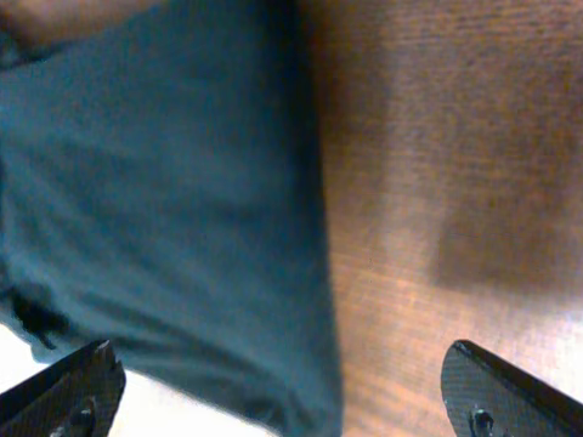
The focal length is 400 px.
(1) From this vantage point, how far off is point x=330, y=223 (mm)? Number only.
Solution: 128
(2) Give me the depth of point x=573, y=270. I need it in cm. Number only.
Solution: 9.4
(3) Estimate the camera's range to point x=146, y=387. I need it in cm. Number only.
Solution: 23.3
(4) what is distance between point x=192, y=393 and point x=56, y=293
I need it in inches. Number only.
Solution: 4.6
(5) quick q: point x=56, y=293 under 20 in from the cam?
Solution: Yes
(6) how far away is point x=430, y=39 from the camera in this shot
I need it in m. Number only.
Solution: 0.096
